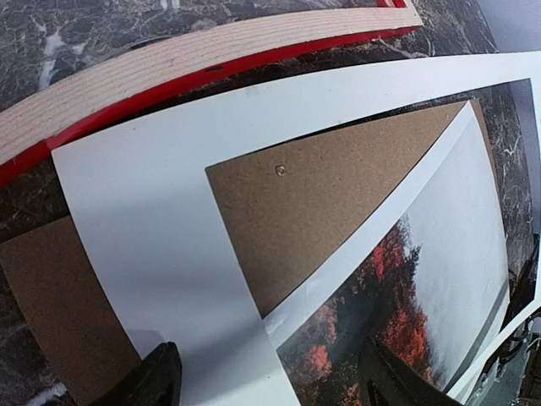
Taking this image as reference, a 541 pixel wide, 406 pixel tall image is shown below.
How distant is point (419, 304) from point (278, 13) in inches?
7.89

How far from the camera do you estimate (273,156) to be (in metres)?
0.12

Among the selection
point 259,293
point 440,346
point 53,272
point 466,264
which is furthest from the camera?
point 466,264

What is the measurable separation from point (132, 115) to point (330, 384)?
0.16m

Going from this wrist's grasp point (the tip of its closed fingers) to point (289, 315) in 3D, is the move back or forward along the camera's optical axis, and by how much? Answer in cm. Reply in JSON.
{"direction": "forward", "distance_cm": 2.8}

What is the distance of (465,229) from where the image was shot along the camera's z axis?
0.21 meters

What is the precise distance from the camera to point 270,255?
11.8 centimetres

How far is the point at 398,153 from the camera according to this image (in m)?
0.16

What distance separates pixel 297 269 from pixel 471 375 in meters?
0.30

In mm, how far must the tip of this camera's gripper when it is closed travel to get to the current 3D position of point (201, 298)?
34

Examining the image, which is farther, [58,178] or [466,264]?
[466,264]

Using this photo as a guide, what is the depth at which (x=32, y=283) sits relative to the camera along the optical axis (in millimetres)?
75

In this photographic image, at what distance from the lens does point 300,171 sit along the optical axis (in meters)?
0.13

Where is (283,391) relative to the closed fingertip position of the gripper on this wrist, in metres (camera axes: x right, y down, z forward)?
(0.007, 0.034, 0.025)

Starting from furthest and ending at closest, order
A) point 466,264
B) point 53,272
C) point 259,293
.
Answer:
point 466,264, point 259,293, point 53,272

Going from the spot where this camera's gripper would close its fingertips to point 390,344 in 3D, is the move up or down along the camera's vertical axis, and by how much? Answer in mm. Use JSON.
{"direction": "down", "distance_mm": 34}

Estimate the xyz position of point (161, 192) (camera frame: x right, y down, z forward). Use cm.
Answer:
(-3.6, -0.4, 9.8)

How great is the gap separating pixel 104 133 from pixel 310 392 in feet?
0.49

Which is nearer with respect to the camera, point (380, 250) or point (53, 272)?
point (53, 272)

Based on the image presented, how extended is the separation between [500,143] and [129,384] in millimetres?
457

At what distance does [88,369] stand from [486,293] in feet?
1.14

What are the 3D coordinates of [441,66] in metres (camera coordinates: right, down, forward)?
(0.168, -0.130, 0.216)

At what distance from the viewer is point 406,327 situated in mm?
163

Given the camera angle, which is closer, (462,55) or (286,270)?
(286,270)

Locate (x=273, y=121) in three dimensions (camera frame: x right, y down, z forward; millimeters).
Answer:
(4, -36, 122)

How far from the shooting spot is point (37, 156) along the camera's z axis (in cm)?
7.5

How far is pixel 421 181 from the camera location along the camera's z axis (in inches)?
6.85
